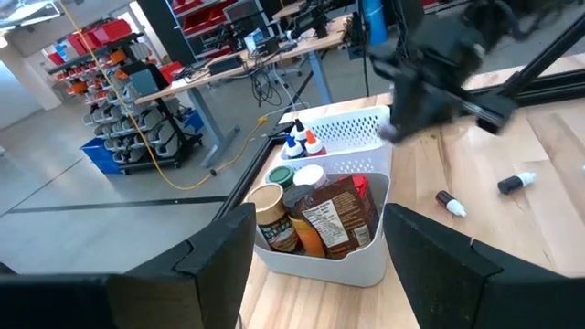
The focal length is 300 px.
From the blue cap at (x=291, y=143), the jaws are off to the right as seen in the photo.
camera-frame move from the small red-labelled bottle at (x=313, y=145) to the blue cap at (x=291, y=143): 0.039 metres to the left, 0.006 metres up and 0.018 metres forward
